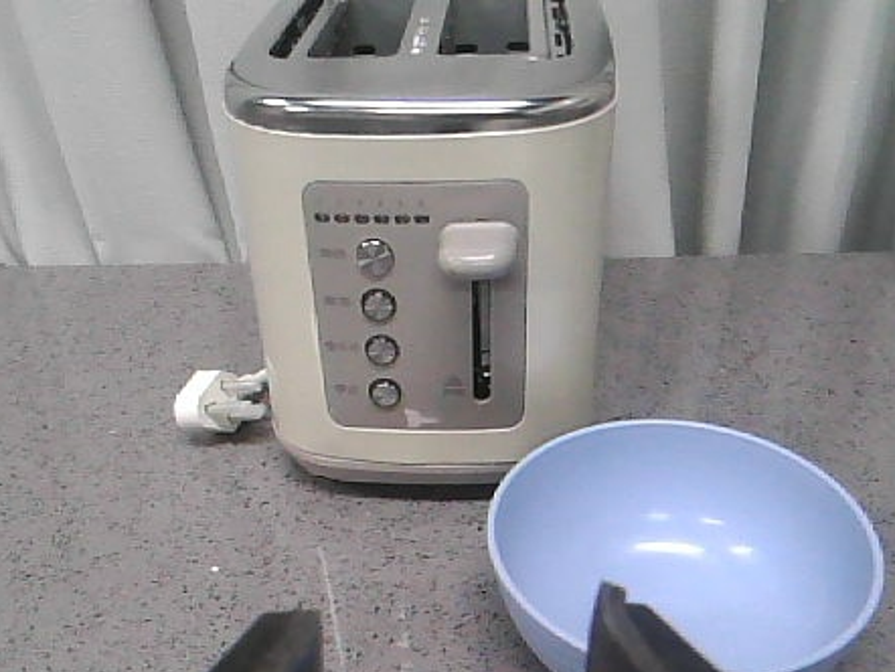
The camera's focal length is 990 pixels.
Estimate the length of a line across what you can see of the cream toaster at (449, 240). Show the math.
Physical size ≈ 13.5 cm
Endpoints: (248, 240), (600, 240)
Size in the image = 600 − 248 = 352 px
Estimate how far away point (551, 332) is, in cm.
39.1
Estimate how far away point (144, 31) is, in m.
0.572
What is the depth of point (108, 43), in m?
0.574
